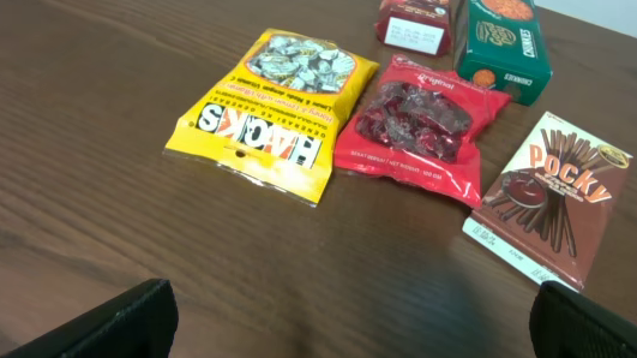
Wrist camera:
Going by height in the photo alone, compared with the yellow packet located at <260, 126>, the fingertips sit lower.
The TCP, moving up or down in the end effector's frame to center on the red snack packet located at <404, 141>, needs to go 3.4 centimeters down.
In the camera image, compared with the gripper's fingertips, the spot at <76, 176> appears higher.
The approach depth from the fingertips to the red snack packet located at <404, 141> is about 18.3 centimeters.
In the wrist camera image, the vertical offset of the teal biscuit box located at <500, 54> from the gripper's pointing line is 0.7 centimeters up.
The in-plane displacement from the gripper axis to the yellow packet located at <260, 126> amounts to 6.2 centimeters left and 2.4 centimeters down.
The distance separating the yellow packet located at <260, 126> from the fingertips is 19.6 centimeters.
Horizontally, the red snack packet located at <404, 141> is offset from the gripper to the right.
